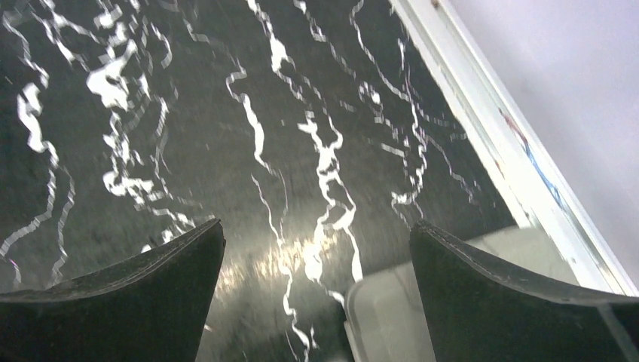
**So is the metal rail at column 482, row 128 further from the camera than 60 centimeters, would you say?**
no

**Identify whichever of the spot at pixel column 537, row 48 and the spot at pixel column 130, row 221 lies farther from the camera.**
the spot at pixel column 537, row 48

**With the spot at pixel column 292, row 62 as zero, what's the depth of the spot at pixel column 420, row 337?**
approximately -10.4 centimeters

